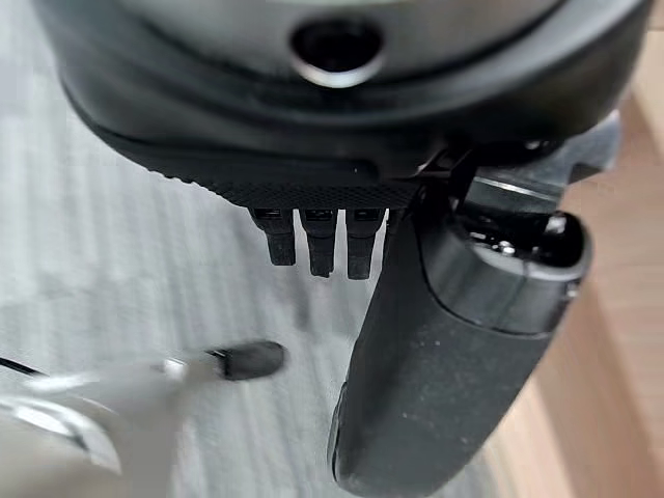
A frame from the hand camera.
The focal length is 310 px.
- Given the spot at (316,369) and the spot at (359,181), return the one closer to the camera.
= spot at (359,181)
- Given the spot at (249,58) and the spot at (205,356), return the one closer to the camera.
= spot at (249,58)
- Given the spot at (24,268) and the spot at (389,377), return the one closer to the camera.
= spot at (389,377)
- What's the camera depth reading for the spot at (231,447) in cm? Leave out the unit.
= 50.0
